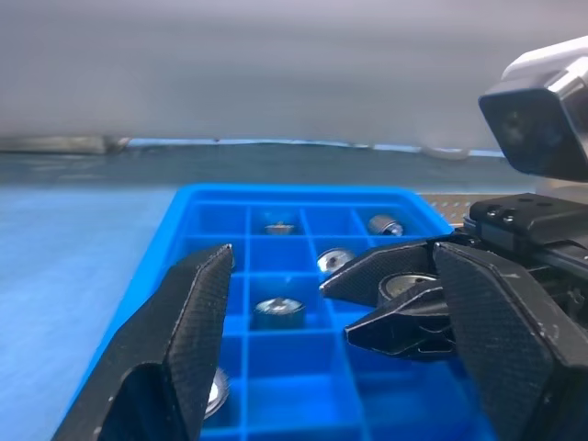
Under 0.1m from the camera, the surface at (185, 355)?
Yes
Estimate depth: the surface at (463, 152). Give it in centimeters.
68.8cm
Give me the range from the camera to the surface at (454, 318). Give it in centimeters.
9.4cm
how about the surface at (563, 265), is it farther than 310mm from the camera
No
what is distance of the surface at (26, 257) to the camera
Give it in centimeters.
31.8cm
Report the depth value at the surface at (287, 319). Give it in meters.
0.237m
